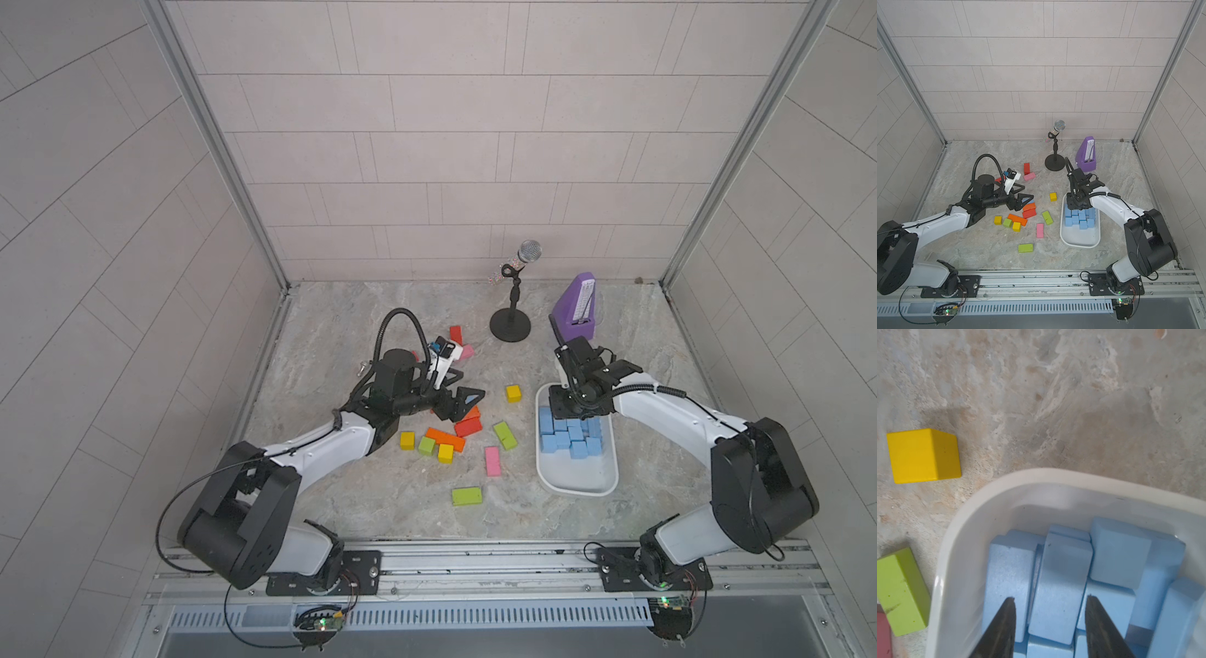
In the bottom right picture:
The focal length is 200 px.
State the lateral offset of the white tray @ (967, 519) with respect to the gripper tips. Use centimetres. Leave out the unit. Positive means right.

-3.8

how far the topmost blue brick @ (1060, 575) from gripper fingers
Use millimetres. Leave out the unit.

30

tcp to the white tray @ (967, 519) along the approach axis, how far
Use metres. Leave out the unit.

0.010

